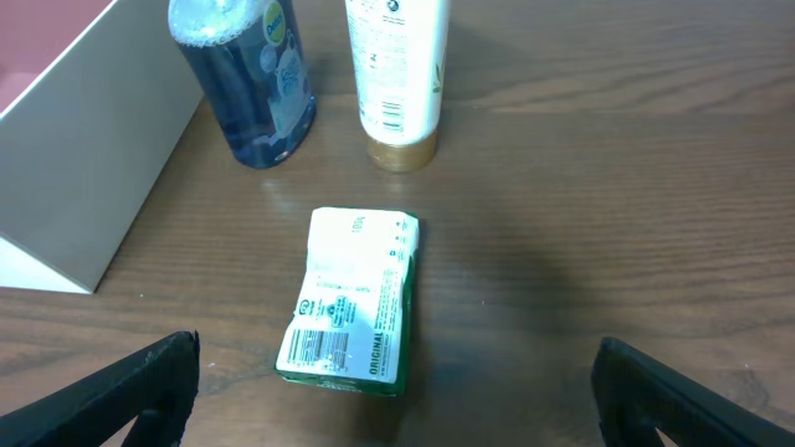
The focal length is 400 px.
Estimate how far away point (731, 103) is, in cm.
29.0
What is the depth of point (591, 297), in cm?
21.1
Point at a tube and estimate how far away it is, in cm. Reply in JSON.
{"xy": [395, 26], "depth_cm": 18.2}
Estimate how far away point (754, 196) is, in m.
0.24
